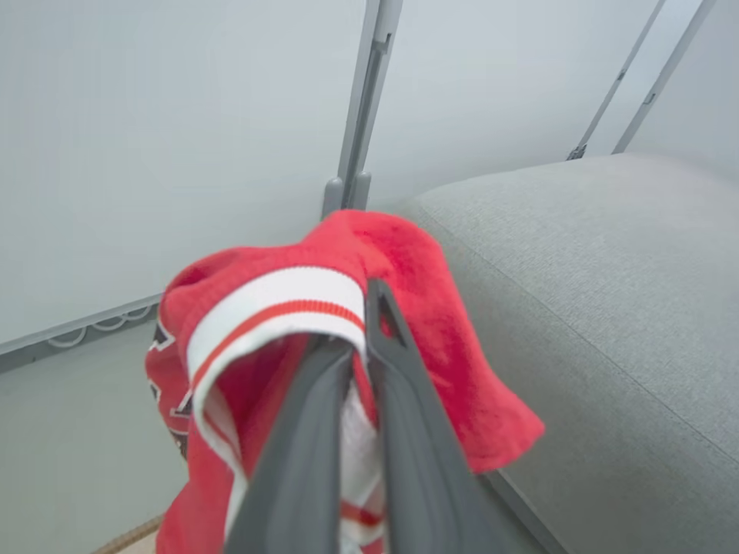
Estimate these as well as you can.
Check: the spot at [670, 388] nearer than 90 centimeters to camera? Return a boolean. true
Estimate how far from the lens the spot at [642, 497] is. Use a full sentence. Measured from the camera, the spot at [642, 497] is 35 centimeters away.
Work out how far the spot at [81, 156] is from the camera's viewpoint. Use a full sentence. The camera is separated from the spot at [81, 156] by 45 centimeters.
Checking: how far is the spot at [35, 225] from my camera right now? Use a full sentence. Measured from the camera, the spot at [35, 225] is 46 centimeters away.
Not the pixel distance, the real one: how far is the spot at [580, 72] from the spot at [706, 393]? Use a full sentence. The segment joining the spot at [580, 72] and the spot at [706, 393] has a length of 105 centimeters.
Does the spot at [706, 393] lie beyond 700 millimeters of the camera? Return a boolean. false
